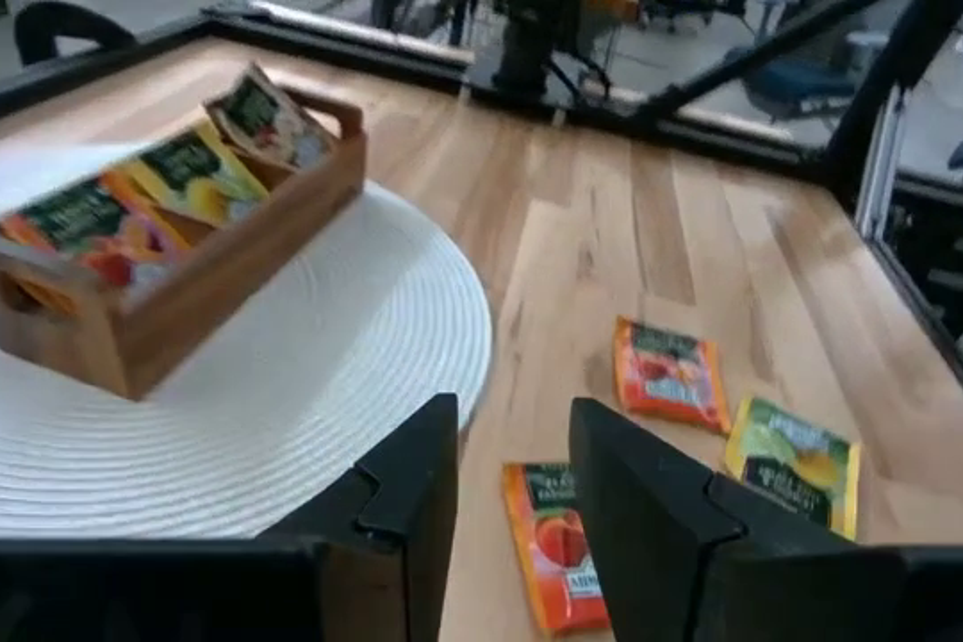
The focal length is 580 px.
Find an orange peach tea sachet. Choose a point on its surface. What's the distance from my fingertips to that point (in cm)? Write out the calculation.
Where the fingertips would meet: at (526, 427), depth ≈ 11.0 cm
Orange peach tea sachet: at (669, 382), depth ≈ 33.4 cm
Ahead = object depth − fingertip depth = 33.4 − 11.0 = 22.4 cm
Right of the fingertips ≈ 10.4 cm
Down from the fingertips ≈ 1.4 cm
Straight-line distance = √(ahead² + right² + down²) = √(22.4² + 10.4² + 1.4²) = 24.7 cm
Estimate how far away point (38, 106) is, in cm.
46.2
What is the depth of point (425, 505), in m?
0.066
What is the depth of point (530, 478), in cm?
26.9
